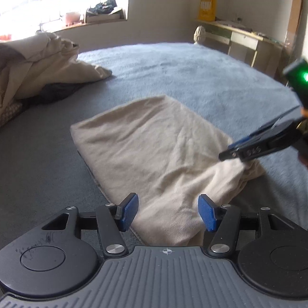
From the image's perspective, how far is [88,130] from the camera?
26.3 centimetres

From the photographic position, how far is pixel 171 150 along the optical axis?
0.251 meters

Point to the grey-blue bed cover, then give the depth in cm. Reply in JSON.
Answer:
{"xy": [191, 71], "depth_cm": 57.2}

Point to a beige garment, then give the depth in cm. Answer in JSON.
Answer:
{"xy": [157, 152], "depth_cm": 24.8}

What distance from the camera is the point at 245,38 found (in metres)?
1.059

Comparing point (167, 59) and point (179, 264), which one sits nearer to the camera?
point (179, 264)

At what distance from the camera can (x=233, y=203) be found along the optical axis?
0.233 meters

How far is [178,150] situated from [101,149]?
10.8cm

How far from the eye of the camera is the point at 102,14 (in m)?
1.198

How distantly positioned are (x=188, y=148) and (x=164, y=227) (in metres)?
0.131

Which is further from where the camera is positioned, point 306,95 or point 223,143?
point 223,143

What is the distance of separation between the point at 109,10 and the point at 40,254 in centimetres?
184.5

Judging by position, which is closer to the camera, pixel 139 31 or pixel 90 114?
pixel 90 114

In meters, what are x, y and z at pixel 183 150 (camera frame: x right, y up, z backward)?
(0.041, 0.005, -0.254)

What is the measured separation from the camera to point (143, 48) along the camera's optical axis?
791 mm

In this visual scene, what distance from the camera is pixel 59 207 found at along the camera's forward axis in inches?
8.58

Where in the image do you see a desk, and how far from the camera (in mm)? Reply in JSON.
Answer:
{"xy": [243, 40], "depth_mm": 1093}

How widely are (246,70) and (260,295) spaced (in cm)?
88.7

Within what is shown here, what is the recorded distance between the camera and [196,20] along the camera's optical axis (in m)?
1.321

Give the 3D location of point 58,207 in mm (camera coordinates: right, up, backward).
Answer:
(-135, -73, -218)
